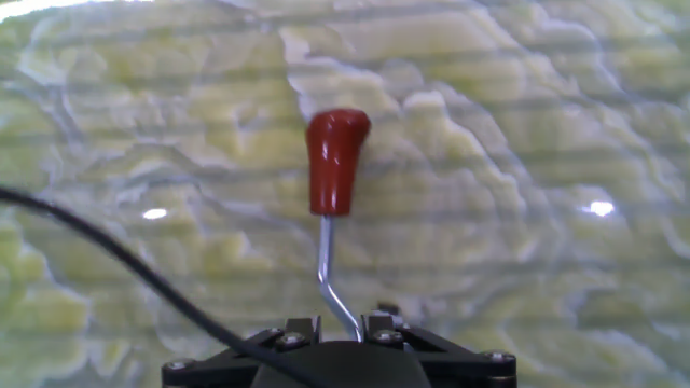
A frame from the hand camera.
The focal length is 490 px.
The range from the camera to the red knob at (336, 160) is 329 mm.
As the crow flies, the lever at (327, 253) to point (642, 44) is 279 mm.
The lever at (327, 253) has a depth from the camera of 369 mm.
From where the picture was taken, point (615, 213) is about 357 mm away.
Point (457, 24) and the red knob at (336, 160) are 148 mm apart.
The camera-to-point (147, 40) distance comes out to 401 mm.
